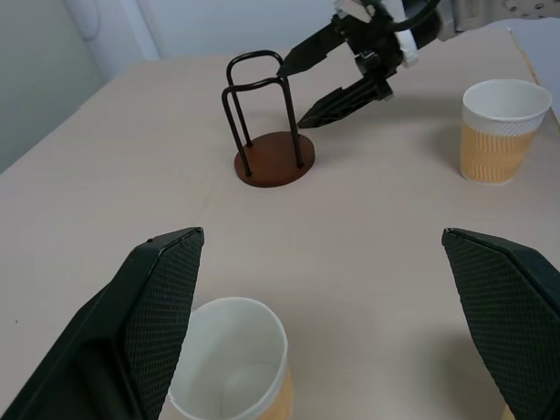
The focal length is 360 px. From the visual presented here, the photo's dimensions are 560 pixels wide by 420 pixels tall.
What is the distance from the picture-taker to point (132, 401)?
65 mm

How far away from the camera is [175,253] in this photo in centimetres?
8.2

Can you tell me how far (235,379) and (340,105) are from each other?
252 mm

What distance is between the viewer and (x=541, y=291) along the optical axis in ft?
0.210

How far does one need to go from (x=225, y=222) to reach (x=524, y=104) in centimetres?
31.5

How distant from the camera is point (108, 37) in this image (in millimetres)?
945

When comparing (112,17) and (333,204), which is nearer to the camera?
(333,204)

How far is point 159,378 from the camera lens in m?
0.072

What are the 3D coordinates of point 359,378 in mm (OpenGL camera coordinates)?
(59, -125, -263)

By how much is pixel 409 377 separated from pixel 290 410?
0.088m

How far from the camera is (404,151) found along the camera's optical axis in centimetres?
41.7

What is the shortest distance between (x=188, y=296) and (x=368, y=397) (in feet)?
0.703

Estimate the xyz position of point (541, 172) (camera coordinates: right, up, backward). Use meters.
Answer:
(0.266, 0.038, -0.360)

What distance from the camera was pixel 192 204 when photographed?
0.431m

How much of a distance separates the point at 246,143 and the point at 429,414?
369 millimetres

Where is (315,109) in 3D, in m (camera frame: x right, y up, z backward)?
(0.033, 0.095, -0.340)

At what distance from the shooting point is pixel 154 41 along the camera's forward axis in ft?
3.077

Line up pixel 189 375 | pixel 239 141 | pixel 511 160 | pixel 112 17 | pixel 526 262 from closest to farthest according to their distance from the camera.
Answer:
pixel 526 262
pixel 189 375
pixel 511 160
pixel 239 141
pixel 112 17

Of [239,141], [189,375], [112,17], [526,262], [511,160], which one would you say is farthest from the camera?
[112,17]

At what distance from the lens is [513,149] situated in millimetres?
318

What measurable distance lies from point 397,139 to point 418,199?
0.325 feet

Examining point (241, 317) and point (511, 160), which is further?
point (511, 160)

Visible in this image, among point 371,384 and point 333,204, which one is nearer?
point 371,384
